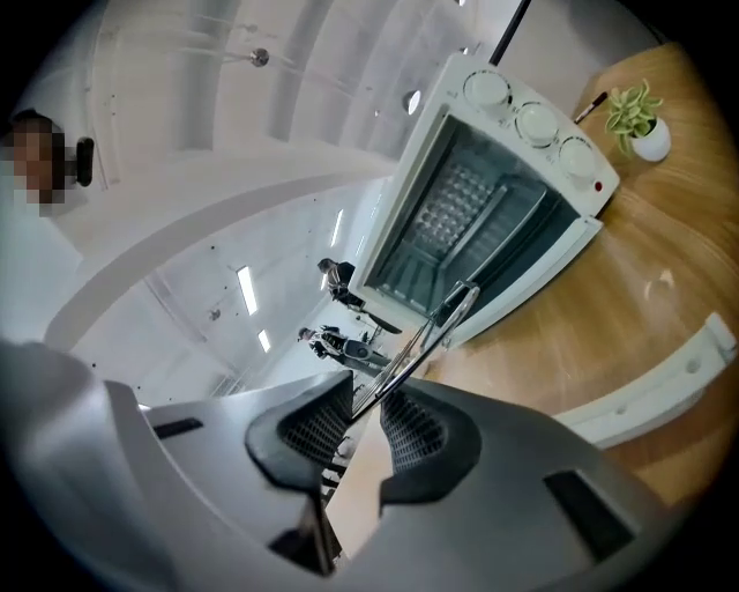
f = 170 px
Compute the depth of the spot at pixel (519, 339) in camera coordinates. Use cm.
about 19.7 cm
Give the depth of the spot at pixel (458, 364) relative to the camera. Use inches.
about 11.8 in
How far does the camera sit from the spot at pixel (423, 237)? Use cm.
about 48.1 cm
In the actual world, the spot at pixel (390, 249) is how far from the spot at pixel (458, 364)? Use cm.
about 26.4 cm
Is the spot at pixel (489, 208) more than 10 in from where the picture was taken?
yes
